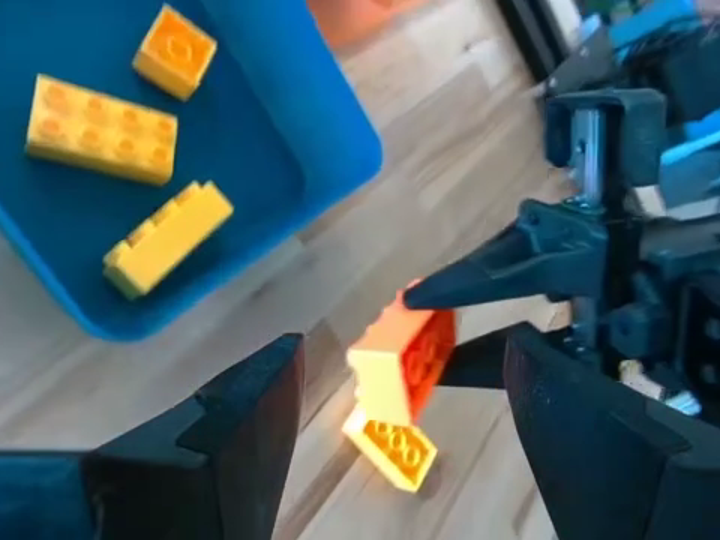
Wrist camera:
does point x=347, y=140 sit further than 30 inches away from the lens
No.
Is point x=189, y=29 nearer the camera than point x=683, y=276 is?
No.
Which has the larger depth value, point x=144, y=402 or point x=615, y=255?
Point x=144, y=402.
